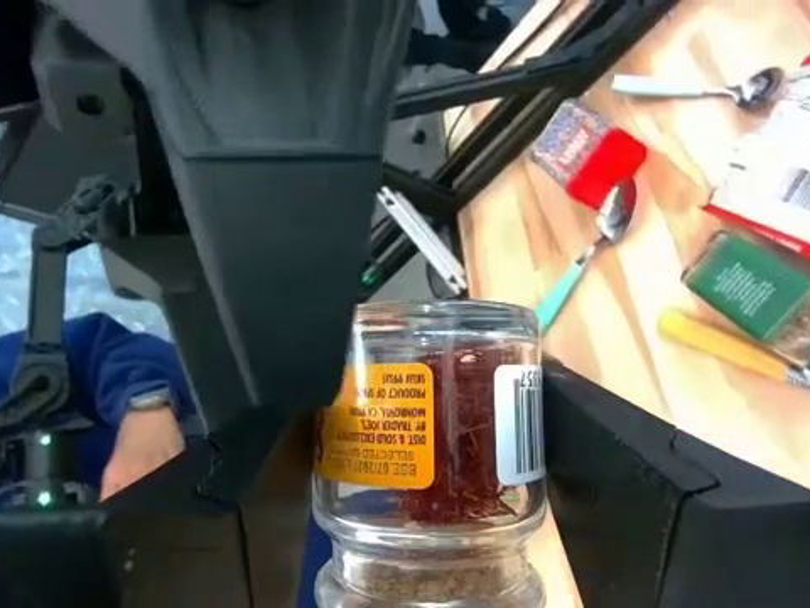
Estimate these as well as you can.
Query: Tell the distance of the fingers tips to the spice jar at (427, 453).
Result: 29 millimeters
